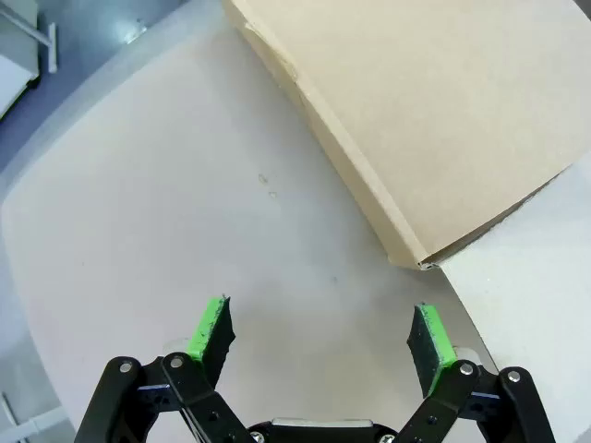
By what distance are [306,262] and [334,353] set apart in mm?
70

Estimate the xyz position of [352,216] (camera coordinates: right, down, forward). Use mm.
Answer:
(41, -7, 238)

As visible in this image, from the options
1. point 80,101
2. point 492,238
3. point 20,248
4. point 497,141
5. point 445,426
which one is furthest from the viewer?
point 80,101

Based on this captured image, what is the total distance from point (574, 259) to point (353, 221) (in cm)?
18.9

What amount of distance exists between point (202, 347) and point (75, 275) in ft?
0.811

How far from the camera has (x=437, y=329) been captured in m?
0.116

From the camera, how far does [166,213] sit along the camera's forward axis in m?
0.262

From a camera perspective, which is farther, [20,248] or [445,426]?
[20,248]

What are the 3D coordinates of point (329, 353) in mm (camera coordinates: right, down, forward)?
(25, 92, 231)

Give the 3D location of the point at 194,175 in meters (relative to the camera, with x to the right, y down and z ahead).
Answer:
(-0.082, -0.041, 0.261)

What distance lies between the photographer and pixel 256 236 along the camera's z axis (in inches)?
9.76

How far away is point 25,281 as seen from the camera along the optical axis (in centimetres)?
28.8

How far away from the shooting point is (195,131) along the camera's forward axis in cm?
26.5

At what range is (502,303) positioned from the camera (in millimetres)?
208

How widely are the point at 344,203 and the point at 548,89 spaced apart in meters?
0.157

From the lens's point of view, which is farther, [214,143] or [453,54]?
[214,143]

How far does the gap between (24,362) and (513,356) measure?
6.488 ft

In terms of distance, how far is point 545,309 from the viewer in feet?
0.666

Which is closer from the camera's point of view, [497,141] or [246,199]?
[497,141]

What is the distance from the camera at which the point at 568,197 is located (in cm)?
20.5

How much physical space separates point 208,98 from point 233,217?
0.352 ft

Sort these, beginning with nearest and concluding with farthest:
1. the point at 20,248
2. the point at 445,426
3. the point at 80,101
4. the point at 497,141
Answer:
the point at 445,426
the point at 497,141
the point at 20,248
the point at 80,101

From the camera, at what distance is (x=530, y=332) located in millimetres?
204
